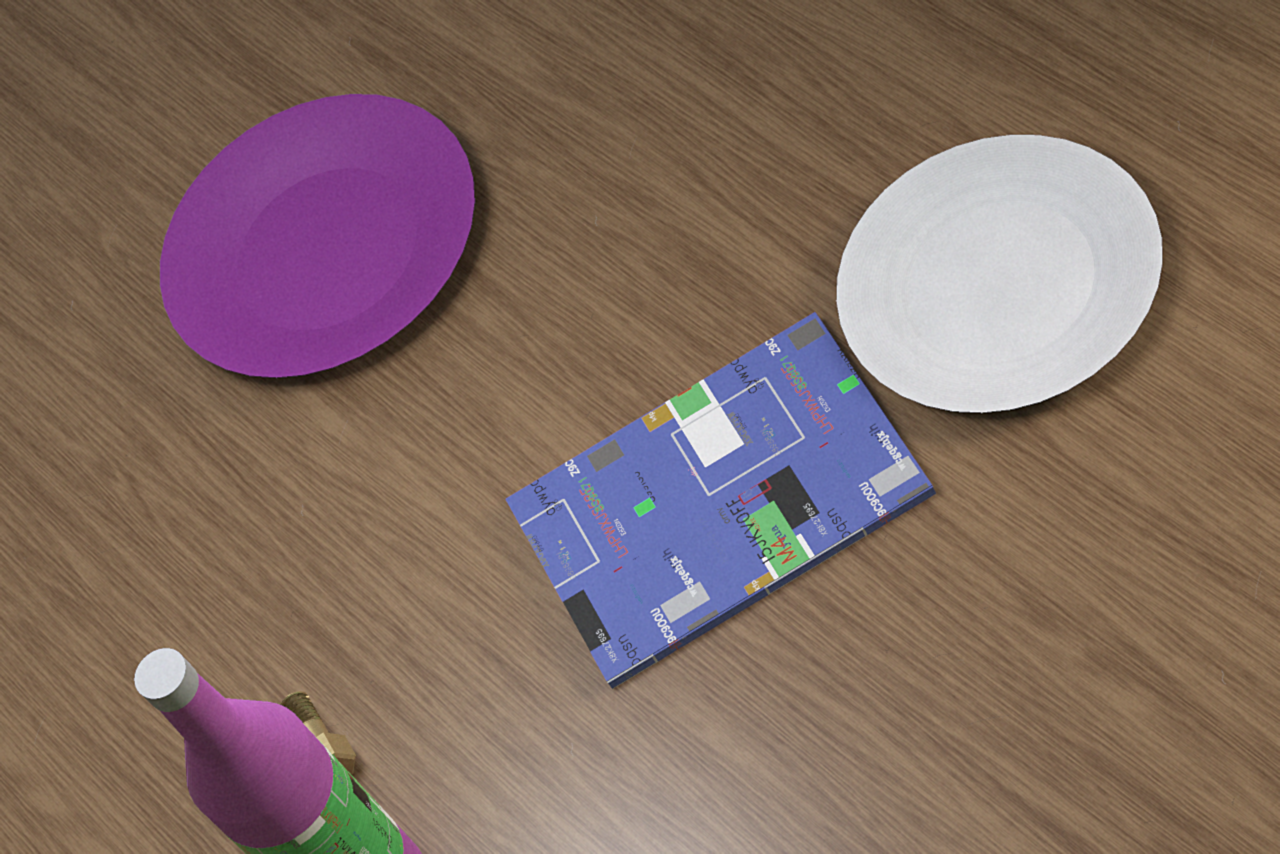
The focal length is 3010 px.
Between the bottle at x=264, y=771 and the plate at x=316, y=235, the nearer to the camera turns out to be the bottle.
